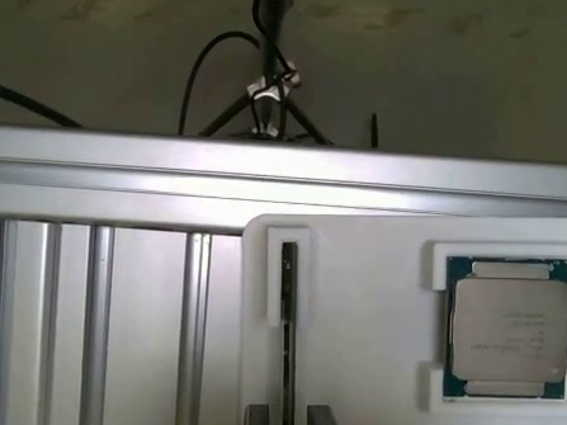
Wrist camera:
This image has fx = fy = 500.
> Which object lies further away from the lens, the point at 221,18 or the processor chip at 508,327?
point at 221,18
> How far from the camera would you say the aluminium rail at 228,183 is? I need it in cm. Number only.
20.4
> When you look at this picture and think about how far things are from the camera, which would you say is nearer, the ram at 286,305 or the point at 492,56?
ram at 286,305
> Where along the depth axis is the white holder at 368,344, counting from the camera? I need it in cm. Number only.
19.5
